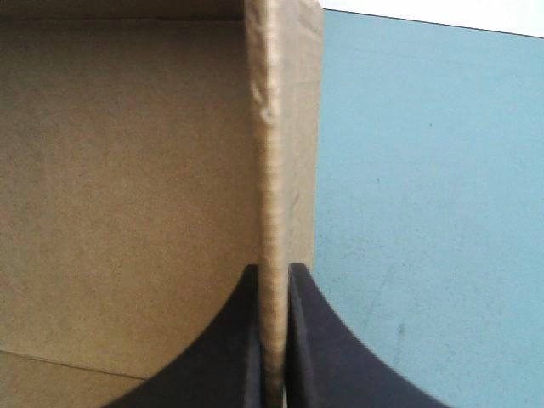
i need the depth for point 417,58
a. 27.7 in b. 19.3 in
b
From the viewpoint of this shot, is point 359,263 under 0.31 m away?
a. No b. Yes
a
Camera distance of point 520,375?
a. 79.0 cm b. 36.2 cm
b
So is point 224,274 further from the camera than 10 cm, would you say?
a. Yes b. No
a
